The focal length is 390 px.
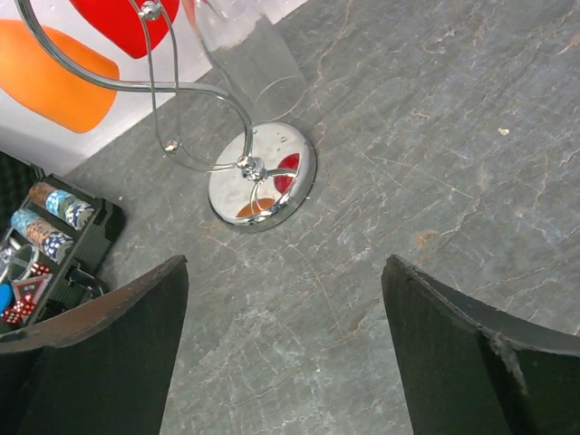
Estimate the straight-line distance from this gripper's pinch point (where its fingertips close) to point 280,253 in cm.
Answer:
27.7

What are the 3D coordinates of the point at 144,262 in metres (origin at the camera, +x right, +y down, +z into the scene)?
(-0.197, 0.061, 0.528)

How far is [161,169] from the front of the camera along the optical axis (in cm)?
59.7

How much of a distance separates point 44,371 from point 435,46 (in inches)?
18.92

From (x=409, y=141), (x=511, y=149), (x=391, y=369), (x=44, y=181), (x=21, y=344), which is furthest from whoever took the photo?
(x=44, y=181)

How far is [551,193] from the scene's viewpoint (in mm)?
319

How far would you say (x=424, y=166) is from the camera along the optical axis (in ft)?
1.263

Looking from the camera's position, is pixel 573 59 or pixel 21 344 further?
pixel 573 59

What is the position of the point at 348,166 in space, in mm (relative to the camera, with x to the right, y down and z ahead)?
(64, -56, 429)

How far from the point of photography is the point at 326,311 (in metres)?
0.371

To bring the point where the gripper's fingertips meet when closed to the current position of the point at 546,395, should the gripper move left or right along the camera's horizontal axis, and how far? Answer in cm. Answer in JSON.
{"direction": "right", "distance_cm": 3.9}

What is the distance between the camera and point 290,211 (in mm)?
436

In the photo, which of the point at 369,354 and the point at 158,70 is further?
the point at 158,70

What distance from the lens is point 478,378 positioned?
2.94 inches

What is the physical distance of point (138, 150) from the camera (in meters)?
0.652

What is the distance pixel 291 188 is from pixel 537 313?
0.254 metres

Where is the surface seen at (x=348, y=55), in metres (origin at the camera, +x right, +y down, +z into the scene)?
(0.075, -0.207, 0.501)

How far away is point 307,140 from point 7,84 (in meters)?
0.293

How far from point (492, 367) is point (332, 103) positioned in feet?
1.456

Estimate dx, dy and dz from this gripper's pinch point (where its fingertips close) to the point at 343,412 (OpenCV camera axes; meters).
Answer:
(0.046, 0.146, 0.177)

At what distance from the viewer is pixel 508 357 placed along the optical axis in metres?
0.064

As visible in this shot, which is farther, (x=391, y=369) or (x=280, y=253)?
(x=280, y=253)

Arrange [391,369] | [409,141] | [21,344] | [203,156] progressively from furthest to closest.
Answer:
[203,156]
[409,141]
[391,369]
[21,344]

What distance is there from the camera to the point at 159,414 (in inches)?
4.58

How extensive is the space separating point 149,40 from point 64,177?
19.16 inches

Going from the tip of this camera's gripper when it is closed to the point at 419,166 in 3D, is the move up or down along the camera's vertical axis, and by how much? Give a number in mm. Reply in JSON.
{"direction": "up", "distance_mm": 68}

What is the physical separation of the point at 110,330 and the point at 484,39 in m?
0.461
